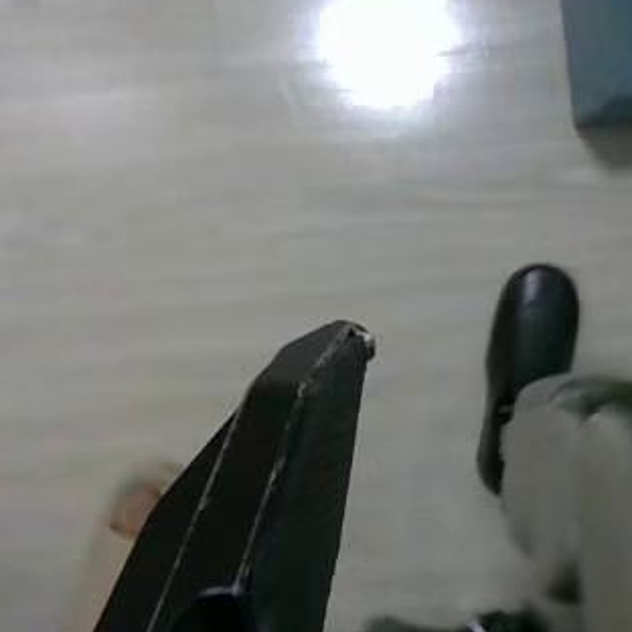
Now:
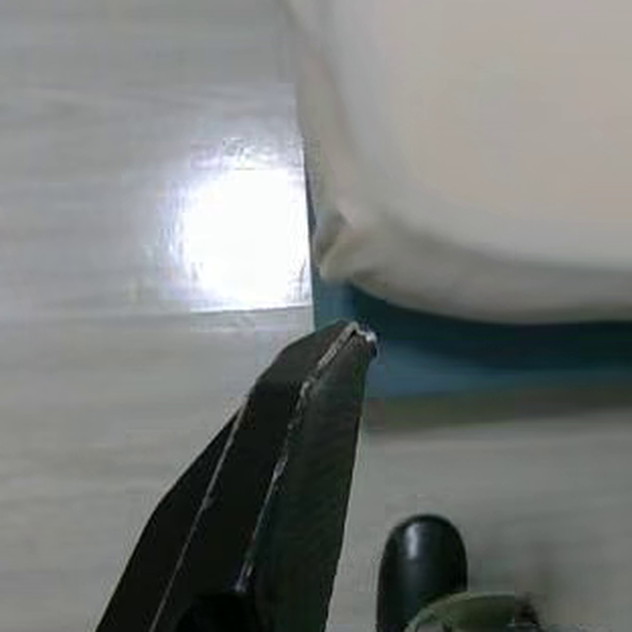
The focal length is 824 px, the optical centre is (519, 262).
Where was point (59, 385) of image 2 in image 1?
[327, 127]
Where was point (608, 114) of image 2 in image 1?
out of view
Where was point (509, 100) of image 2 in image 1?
out of view
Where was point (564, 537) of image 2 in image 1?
out of view
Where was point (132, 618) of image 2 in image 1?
on the gripper
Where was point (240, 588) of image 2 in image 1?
on the gripper
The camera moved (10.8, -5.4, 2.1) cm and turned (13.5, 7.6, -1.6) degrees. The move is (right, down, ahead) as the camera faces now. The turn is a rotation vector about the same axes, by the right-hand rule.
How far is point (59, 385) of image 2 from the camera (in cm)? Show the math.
In image 1: (327, 127)
Lens distortion: small
Without the rotation = (327, 127) rotated by (-13.5, -7.6, 1.6) degrees = (211, 314)
Disparity in x = 211 - 59 = 152 px
Pixels from centre = 211 - 519 = -308 px
Depth = (focal length × move right - pixels from centre × move ahead) / disparity = (824 × 10.8 - (-308) × 2.1) / 152 = (8899.2 - (-646.8)) / 152 = 9546 / 152 = 62.8 cm
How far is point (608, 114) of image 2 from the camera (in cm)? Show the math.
In image 1: out of view, so can't triangulate
Depth by eye ≈ 34.8 cm
